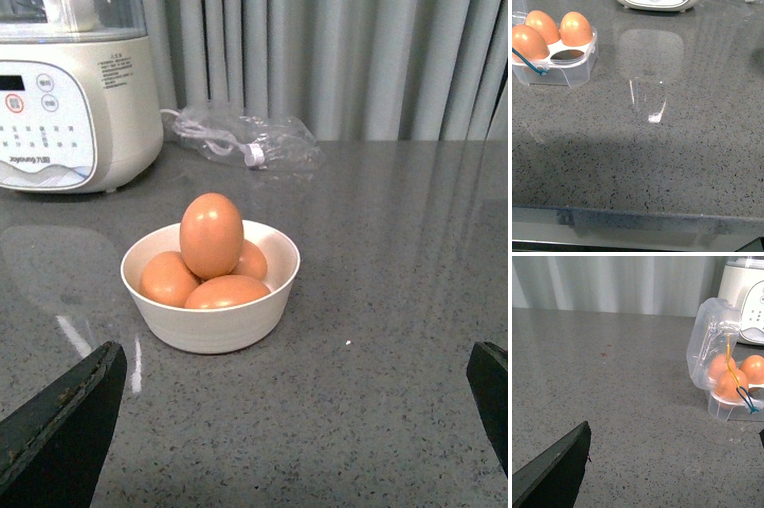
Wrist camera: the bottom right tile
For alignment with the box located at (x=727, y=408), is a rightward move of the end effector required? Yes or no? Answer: yes
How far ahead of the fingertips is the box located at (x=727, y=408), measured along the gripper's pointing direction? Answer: 5.3 inches
